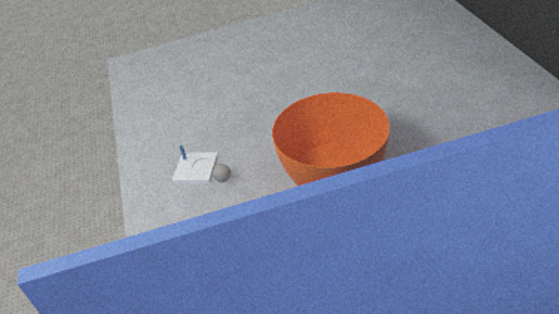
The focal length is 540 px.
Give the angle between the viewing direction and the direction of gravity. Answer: 48°
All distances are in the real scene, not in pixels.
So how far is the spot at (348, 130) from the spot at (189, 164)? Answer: 38.4 centimeters
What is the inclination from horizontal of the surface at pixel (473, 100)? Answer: 0°
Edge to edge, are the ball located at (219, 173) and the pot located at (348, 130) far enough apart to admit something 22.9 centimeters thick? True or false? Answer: false
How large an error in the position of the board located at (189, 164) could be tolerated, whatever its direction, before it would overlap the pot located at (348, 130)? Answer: 17.3 centimeters
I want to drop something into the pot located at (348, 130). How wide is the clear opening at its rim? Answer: 24.0 centimeters
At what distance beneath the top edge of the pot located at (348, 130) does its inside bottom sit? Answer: 12.4 centimeters
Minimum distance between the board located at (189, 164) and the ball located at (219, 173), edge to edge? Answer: 1.0 centimeters
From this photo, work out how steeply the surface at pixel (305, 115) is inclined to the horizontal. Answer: 80°
